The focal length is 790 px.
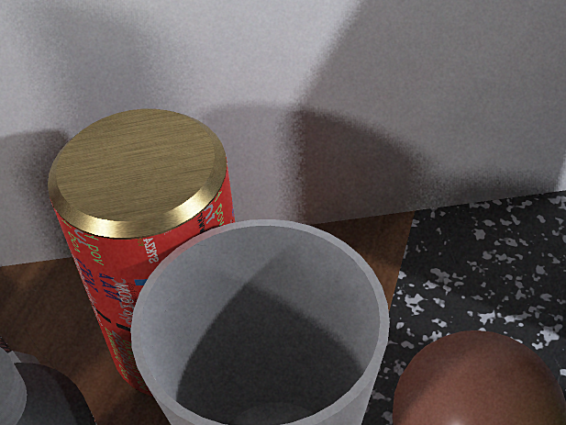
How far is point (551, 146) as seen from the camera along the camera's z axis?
0.41 meters

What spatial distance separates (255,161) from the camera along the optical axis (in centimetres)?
38.5

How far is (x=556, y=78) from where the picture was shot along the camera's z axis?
0.37m

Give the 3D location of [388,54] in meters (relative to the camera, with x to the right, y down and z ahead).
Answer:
(0.046, -0.069, 0.348)

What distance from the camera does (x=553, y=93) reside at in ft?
1.24

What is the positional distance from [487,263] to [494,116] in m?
0.07

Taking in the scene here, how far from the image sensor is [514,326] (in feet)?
1.24

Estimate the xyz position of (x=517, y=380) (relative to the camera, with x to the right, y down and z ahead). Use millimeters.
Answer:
(85, 60, 286)

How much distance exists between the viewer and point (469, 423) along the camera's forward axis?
0.923 feet

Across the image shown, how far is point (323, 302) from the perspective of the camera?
0.30m

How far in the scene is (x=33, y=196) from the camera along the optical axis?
381 millimetres

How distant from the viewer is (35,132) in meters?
0.35

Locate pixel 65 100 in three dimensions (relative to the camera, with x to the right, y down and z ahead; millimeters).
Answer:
(-94, -48, 342)
